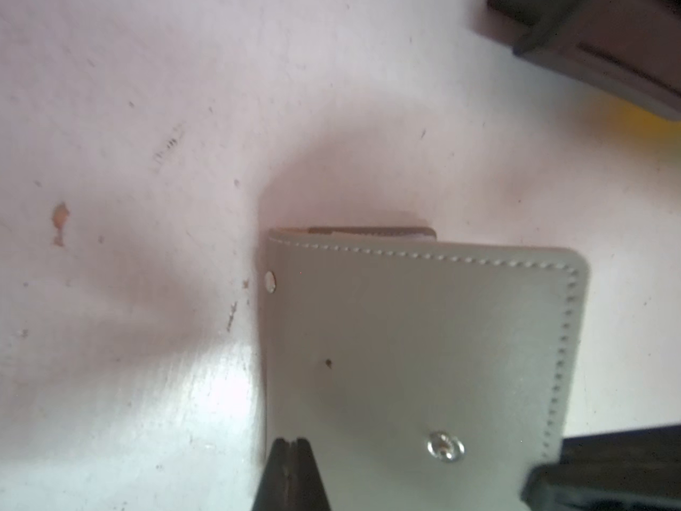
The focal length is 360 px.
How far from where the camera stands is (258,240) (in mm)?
116

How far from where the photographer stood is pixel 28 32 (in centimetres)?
7.5

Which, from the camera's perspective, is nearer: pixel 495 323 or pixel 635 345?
pixel 495 323

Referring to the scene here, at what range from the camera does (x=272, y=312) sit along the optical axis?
0.11m

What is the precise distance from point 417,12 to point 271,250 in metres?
0.10

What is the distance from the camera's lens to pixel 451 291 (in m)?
0.10

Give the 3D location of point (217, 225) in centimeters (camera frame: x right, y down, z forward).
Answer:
(-3.9, -0.9, 10.7)

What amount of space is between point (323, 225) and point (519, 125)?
0.10 metres

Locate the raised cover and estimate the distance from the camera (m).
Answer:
[410, 343], 0.102 m

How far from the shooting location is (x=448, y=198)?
15.6cm

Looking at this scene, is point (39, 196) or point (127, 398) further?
point (127, 398)

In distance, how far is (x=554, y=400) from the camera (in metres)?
0.10

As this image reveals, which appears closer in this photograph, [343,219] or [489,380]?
[489,380]

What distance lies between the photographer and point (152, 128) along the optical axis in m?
0.09

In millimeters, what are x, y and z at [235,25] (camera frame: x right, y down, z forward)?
(-31, -62, 99)

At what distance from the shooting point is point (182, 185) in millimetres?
99

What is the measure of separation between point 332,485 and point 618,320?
22.6 cm

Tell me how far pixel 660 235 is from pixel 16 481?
0.35 meters
